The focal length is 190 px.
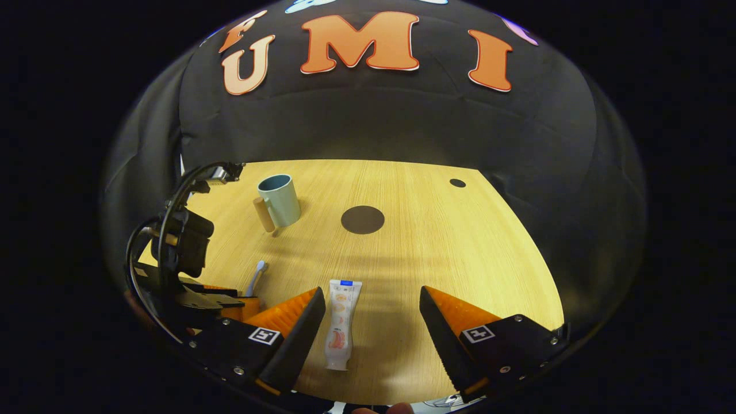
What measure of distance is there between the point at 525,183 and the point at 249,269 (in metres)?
0.909

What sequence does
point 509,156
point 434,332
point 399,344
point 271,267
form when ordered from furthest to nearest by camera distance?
point 509,156 > point 271,267 > point 399,344 > point 434,332

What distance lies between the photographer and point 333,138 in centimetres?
57.4

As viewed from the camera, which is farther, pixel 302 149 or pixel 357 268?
pixel 302 149

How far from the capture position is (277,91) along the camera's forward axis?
43.9 centimetres

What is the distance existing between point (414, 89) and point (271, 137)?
543 mm

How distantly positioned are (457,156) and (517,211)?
36.6cm

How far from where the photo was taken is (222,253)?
276mm

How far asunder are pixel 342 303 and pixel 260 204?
0.223 metres

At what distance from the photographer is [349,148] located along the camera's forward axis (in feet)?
1.966

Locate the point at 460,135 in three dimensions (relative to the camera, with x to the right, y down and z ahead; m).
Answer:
(0.304, -0.287, 0.512)

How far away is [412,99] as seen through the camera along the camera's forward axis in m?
0.442

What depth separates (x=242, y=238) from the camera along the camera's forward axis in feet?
1.029

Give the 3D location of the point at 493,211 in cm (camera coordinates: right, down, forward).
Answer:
(31.9, 0.1, 39.7)

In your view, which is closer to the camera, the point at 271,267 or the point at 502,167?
the point at 271,267

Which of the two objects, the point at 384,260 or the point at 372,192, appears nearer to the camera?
the point at 384,260

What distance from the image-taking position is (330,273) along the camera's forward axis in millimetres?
266

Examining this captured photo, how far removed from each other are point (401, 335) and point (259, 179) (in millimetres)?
618

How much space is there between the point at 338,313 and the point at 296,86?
0.675 meters

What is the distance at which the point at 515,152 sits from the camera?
1.628ft

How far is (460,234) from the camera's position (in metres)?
0.335

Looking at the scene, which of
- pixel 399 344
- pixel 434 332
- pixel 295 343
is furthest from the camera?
pixel 399 344

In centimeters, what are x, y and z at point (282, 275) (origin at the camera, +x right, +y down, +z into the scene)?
(-13.9, 11.6, 25.5)
